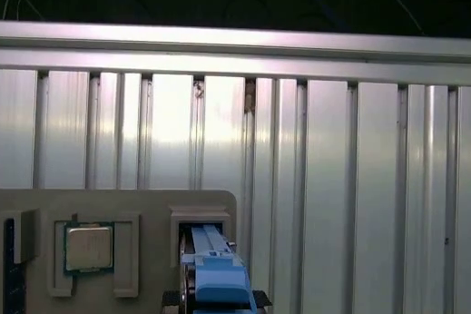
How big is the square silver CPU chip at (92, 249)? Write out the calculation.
True size ≈ 3.3 cm
Edge pixels: (64, 249), (112, 249)
Size in the image = 112 - 64 = 48 px
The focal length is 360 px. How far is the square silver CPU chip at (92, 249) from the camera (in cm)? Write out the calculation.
Distance from the camera = focal length · true size / size in the image = 360 · 3.3 / 48 = 24.8 cm
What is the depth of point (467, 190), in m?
0.28
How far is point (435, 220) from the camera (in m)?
0.28
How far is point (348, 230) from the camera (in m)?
0.28
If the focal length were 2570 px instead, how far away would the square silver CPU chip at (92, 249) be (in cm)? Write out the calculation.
Distance from the camera = focal length · true size / size in the image = 2570 · 3.3 / 48 = 176.7 cm
